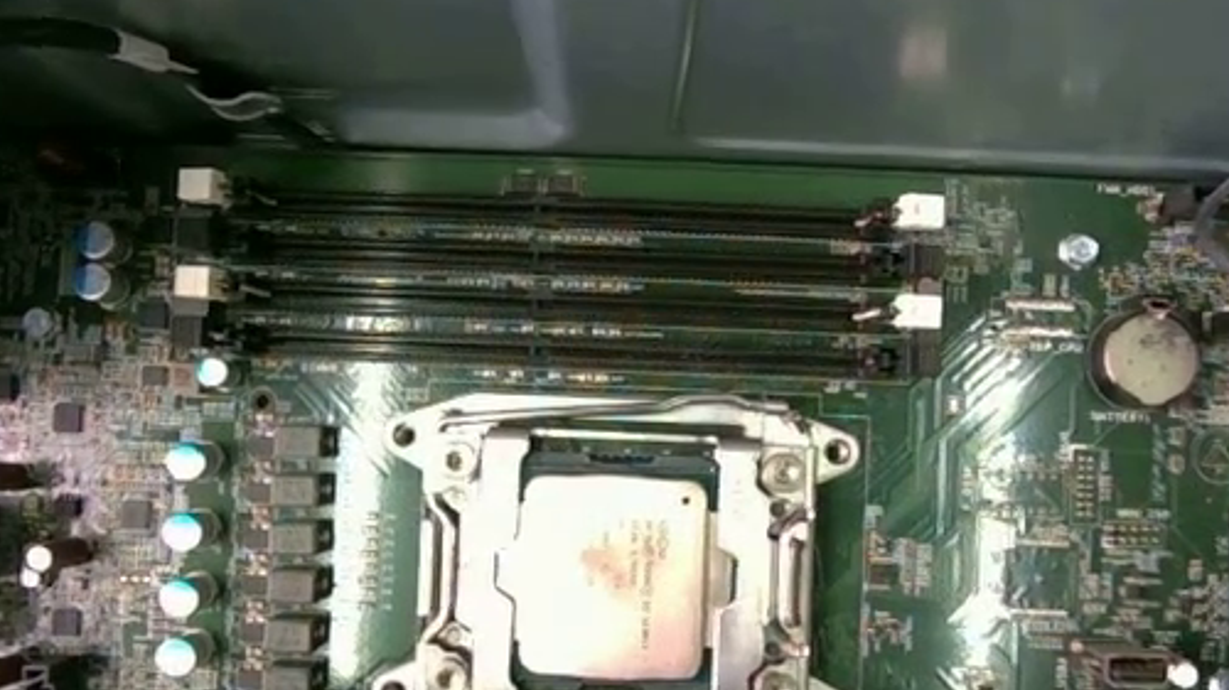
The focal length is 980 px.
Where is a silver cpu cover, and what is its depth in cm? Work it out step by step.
Pixel: (613, 573)
Edges: (421, 563), (809, 577)
Apparent size = √((809 - 421)² + (577 - 563)²) = 388 px
Real size ≈ 8.2 cm
Depth = focal length · real size / apparent size = 980 · 8.2 / 388 = 20.7 cm
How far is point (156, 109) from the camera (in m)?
0.199
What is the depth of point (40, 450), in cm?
21.3
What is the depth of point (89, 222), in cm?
21.5
